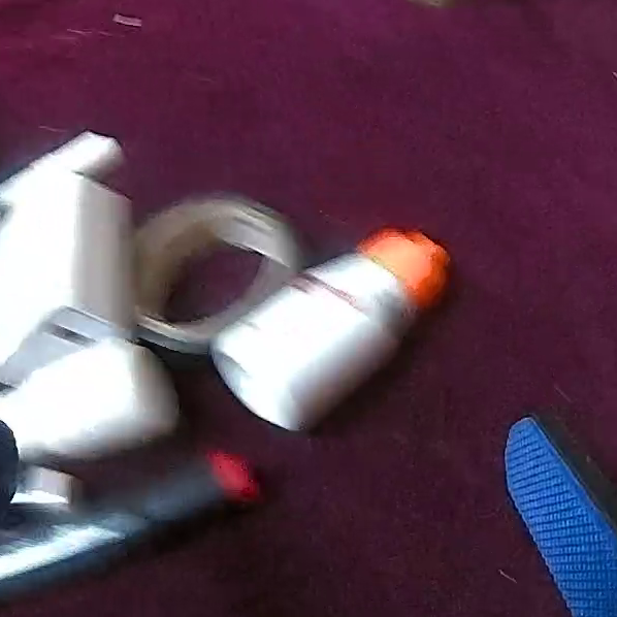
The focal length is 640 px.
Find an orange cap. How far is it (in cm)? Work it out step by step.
Location: (408, 264)
Edge pixels: (381, 230), (442, 289)
Size in pixels = sqrt((442 - 381)**2 + (289 - 230)**2) = 85 px
Actual size ~ 2.5 cm
Depth = focal length * actual size / size in pixels = 640 * 2.5 / 85 = 18.8 cm
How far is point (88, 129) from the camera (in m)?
0.283
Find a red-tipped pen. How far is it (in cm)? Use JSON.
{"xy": [126, 518], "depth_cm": 14.8}
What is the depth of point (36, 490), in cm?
15.5
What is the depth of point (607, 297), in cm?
17.2
